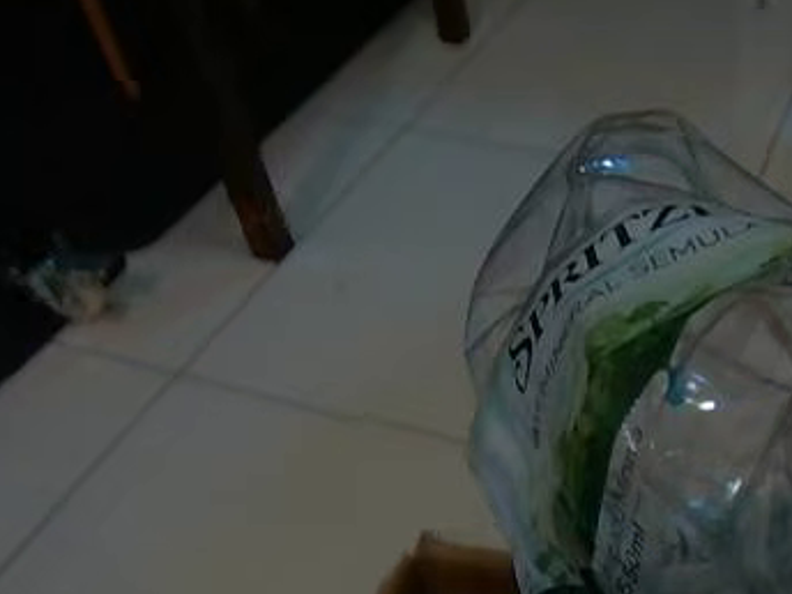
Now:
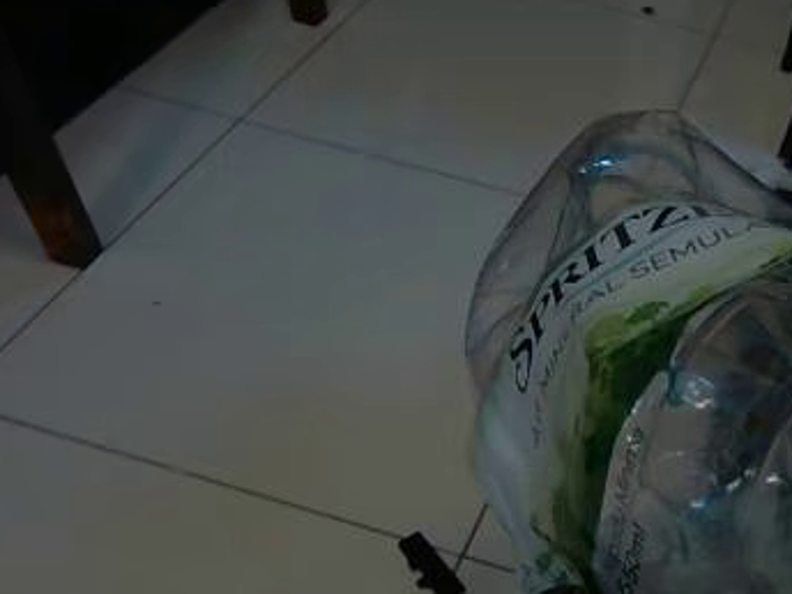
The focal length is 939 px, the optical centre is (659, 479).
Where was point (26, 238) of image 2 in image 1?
[234, 238]
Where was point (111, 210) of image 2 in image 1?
[301, 211]
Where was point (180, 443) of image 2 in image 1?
[368, 400]
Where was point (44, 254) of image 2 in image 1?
[249, 251]
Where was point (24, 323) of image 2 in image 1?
[235, 308]
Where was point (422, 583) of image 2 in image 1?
hidden
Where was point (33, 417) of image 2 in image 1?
[247, 385]
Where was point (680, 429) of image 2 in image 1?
moved
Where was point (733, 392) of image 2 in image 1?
moved
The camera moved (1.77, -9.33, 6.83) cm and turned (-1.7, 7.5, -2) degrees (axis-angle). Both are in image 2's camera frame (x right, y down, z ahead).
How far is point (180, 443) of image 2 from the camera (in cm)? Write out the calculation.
Same point in image 1: (368, 400)
Lens distortion: small
With the camera's turn undone = (368, 400) rotated by (1.7, -7.5, 2) degrees = (229, 354)
Disparity in y = 354 − 443 = -89 px
Pixels from centre = 354 − 479 = -125 px
Depth = (focal length × move down − pixels from centre × move ahead) / disparity = (939 × (-9.33) − (-125) × 6.83) / (-89) = (-8760.87 − (-853.75)) / (-89) = -7907.12 / (-89) = 88.8 cm
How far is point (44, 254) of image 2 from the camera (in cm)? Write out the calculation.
Same point in image 1: (249, 251)
Lens distortion: small
With the camera's turn undone = (249, 251) rotated by (1.7, -7.5, 2) degrees = (98, 187)
Disparity in y = 187 − 254 = -67 px
Pixels from centre = 187 − 479 = -292 px
Depth = (focal length × move down − pixels from centre × move ahead) / disparity = (939 × (-9.33) − (-292) × 6.83) / (-67) = (-8760.87 − (-1994.36)) / (-67) = -6766.51 / (-67) = 101.0 cm
